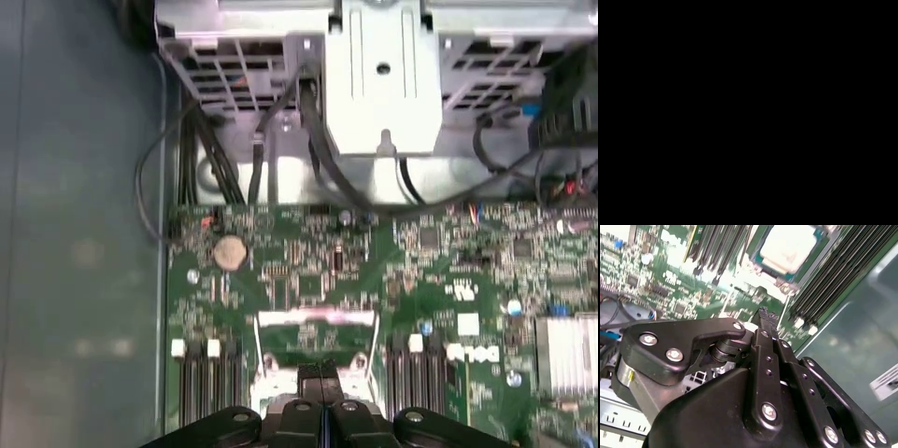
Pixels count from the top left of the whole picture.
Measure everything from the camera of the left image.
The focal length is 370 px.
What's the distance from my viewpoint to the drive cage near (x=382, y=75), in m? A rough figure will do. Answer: 0.16 m
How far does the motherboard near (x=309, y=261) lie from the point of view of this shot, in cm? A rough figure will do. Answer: 23 cm
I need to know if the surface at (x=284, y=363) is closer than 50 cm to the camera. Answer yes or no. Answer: yes
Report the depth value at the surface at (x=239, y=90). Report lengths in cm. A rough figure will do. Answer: 21 cm
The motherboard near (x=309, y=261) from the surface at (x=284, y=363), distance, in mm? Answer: 62 mm
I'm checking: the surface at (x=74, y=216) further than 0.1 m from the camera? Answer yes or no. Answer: yes
